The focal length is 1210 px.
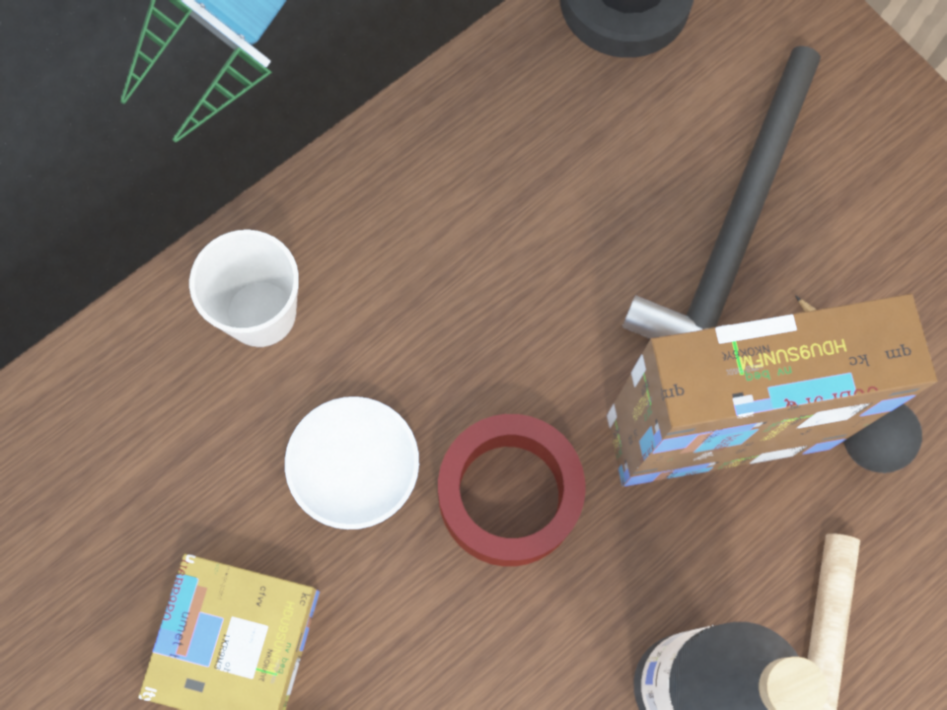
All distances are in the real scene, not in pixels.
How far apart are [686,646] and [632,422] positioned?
167 millimetres

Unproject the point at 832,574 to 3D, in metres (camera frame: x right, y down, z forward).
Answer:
(0.263, 0.161, 0.889)

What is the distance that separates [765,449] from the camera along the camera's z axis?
0.872 meters

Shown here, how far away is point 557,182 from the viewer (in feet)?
3.254

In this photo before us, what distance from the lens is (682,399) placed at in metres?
0.720

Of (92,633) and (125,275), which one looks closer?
(92,633)

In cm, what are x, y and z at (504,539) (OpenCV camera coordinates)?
(2.2, 13.2, 86.7)

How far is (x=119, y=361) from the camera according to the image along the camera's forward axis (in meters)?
0.946

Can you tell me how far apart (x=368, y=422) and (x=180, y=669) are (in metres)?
0.224

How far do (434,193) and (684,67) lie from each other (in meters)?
0.239

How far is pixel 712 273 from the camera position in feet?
3.110

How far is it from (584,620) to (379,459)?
196mm

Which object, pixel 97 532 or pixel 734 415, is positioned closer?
pixel 734 415

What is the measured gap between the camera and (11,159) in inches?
41.32

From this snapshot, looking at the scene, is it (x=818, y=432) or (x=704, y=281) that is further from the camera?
(x=704, y=281)

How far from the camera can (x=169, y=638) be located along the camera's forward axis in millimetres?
849

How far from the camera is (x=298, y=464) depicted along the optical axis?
91.0 cm
